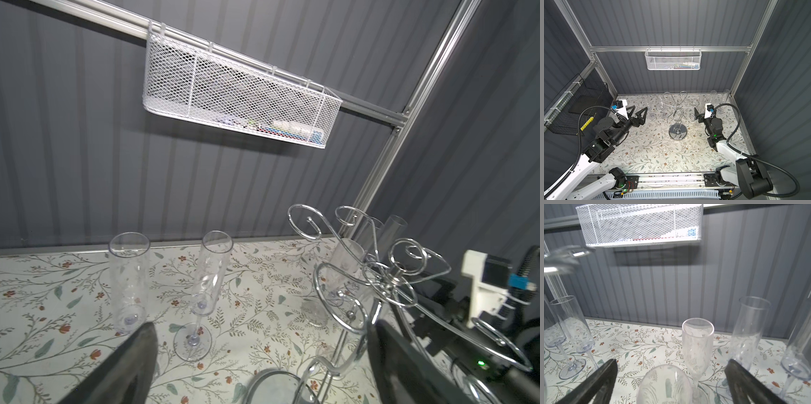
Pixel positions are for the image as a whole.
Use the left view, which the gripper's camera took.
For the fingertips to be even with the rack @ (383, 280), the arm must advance 4.9 inches.
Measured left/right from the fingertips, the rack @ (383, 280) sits 5.1 inches right.
